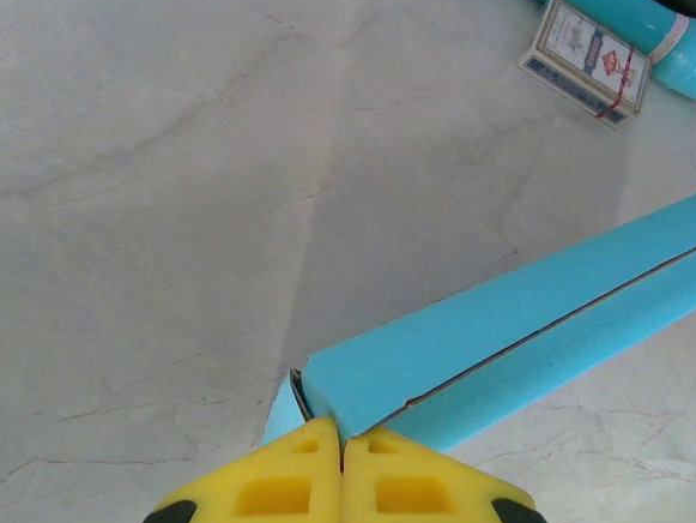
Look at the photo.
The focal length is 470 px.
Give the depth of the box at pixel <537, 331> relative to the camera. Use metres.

0.111 metres

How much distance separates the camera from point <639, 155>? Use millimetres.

342 millimetres

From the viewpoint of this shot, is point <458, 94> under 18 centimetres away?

no

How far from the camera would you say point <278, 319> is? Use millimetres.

230 millimetres

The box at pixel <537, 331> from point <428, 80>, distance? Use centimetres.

23.4 centimetres

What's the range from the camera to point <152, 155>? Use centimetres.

23.5 centimetres

